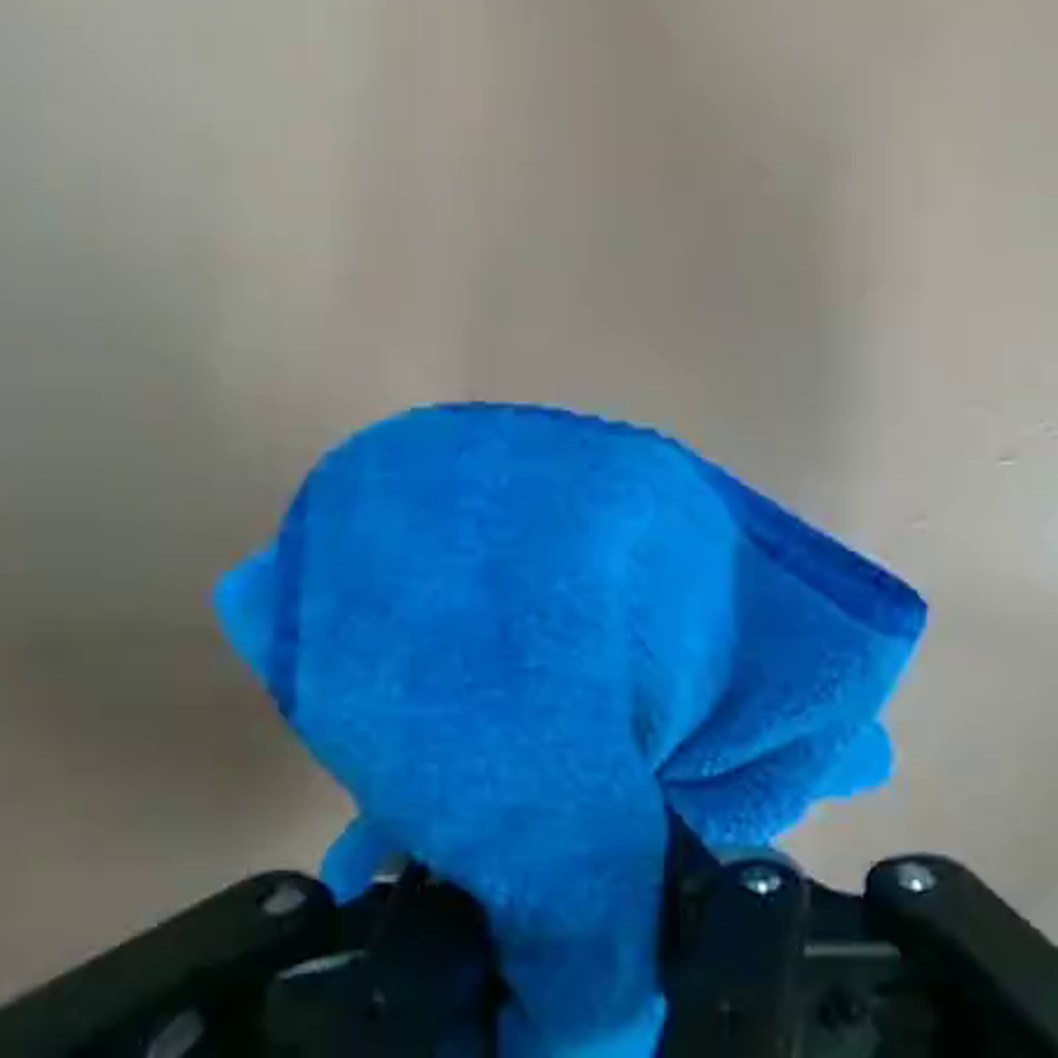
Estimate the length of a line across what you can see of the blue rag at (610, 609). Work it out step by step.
Real size ≈ 6.8 cm
Endpoints: (404, 852), (725, 474)
Size in pixels = √((725 − 404)² + (852 − 474)²) = 496 px
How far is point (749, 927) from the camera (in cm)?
9.3
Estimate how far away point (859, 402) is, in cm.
30.7
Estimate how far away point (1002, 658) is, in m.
0.350
